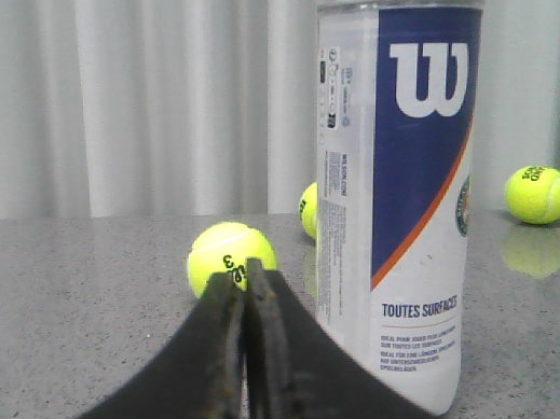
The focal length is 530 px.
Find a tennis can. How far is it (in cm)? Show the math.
Location: (403, 189)
Endpoints: (317, 195), (469, 205)
Apparent span = √((469 − 317)² + (205 − 195)²) = 152 px
Real span ≈ 7.1 cm
Depth = focal length × real span / apparent span = 530 × 7.1 / 152 = 24.8 cm
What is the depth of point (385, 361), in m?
0.255
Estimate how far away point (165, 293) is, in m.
0.434
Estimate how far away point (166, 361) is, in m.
0.075
